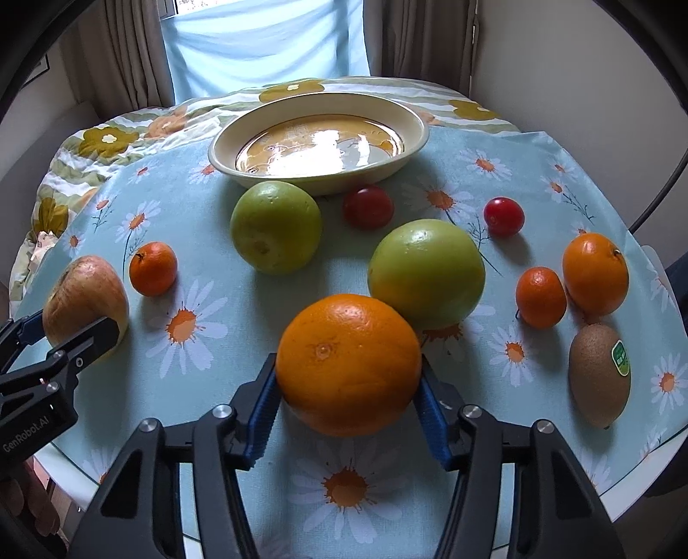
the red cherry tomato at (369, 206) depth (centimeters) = 16
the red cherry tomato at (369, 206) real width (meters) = 0.03
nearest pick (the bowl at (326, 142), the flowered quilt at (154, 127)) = bowl
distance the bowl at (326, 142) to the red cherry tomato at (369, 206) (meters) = 0.12
